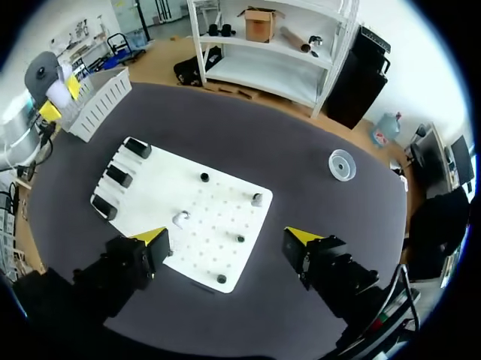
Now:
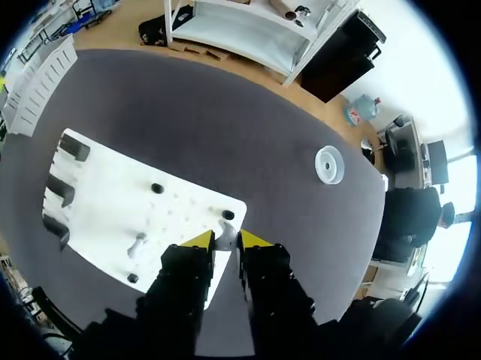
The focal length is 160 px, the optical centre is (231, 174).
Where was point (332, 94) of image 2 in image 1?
[357, 119]
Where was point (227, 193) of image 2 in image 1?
[257, 184]
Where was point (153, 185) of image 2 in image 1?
[202, 176]
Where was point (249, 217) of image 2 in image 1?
[275, 202]
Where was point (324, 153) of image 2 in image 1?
[336, 156]
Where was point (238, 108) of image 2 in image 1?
[264, 126]
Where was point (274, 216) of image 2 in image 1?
[296, 205]
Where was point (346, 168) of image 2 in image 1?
[360, 169]
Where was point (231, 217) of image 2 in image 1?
[260, 200]
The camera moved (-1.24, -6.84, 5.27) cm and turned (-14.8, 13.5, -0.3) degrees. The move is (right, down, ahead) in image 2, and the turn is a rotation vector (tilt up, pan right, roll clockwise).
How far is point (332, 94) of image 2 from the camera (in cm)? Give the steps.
Same point in image 1: (357, 119)
Lens distortion: too large to triangulate
Depth by eye ~ 111.8 cm
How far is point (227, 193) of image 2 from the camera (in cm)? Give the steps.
Same point in image 1: (257, 184)
Lens distortion: small
Without the rotation = (257, 184) rotated by (14.8, -13.5, 0.3) degrees = (219, 142)
Disparity in y = 142 - 193 = -51 px
Pixels from centre = 142 - 174 = -32 px
Depth = (focal length * move down - pixels from centre * move ahead) / disparity = (160 * (-6.84) - (-32) * 5.27) / (-51) = (-1094.4 - (-168.64)) / (-51) = -925.76 / (-51) = 18.2 cm
